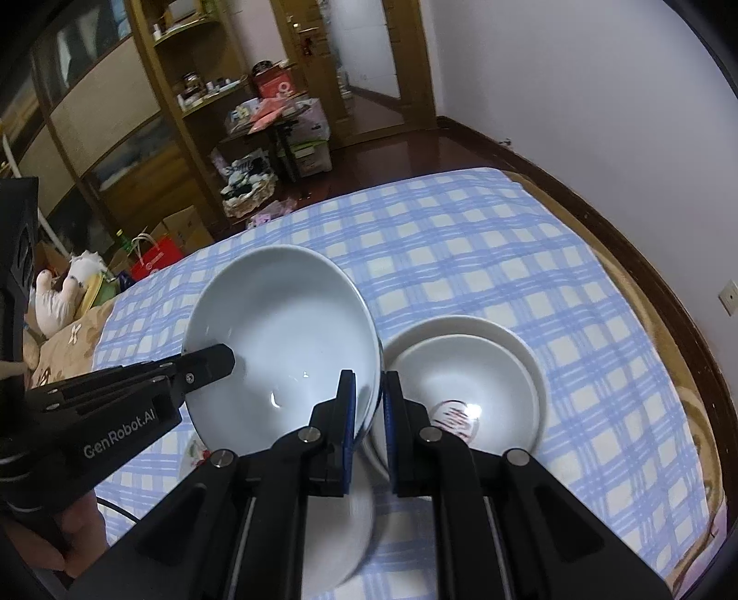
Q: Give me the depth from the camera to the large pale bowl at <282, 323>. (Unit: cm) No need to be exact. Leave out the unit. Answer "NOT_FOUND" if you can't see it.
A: 16
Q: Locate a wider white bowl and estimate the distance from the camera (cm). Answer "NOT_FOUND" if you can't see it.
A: <518, 345>, 19 centimeters
